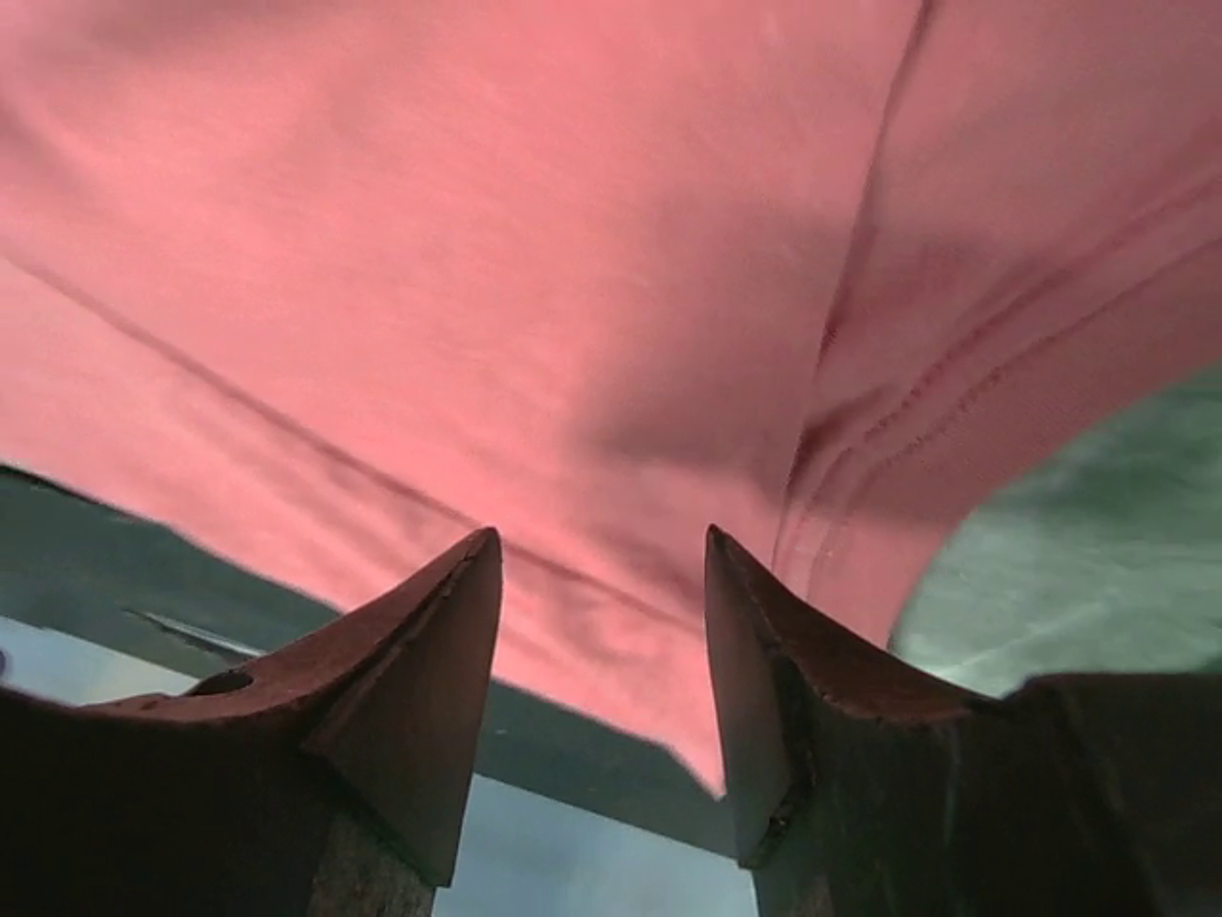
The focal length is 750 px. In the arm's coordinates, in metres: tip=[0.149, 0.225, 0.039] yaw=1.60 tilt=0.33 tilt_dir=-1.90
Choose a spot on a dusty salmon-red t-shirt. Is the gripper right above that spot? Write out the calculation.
Dusty salmon-red t-shirt: pixel (371, 277)
Spot straight below the gripper: (645, 445)
Gap right in the image ≈ -0.061 m
Gap up in the image ≈ 0.034 m
Image right, in the arm's axes = (cos(yaw), sin(yaw)) = (cos(1.60), sin(1.60)) = (-0.029, 1.000)
Image up, in the arm's axes = (-sin(yaw), cos(yaw)) = (-1.000, -0.029)
Move = gap right * image right + gap up * image up = -0.061 * (-0.029, 1.000) + 0.034 * (-1.000, -0.029) = (-0.032, -0.062) m
Goal = tip + move = (0.149, 0.225) + (-0.032, -0.062) = (0.117, 0.163) m
Length of the move = sqrt((-0.032)^2 + (-0.062)^2) = 0.070 m
Lined up (within 0.02 m)? 0.070 >= 0.02, so no
